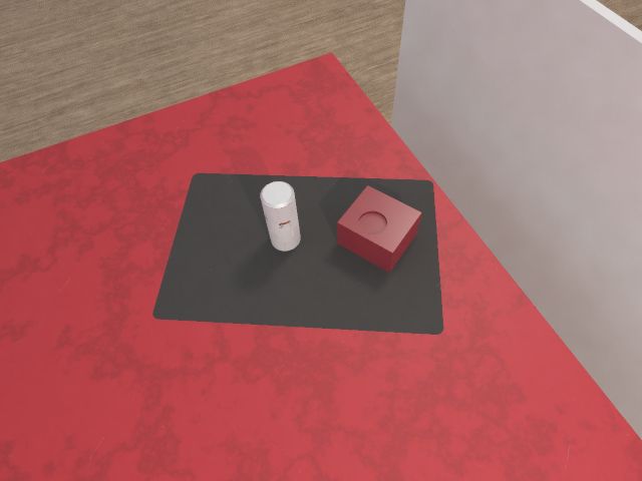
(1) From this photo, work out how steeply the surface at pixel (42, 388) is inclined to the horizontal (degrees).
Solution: 0
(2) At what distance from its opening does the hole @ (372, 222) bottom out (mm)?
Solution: 6
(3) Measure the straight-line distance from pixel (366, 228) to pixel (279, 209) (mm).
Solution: 152
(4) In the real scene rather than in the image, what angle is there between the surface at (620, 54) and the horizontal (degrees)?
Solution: 90
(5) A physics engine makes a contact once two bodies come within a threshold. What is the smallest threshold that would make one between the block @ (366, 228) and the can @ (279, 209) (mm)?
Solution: 66
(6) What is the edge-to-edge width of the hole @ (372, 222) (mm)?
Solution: 47
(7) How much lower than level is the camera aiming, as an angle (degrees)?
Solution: 57
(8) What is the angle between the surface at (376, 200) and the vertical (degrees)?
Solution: 90
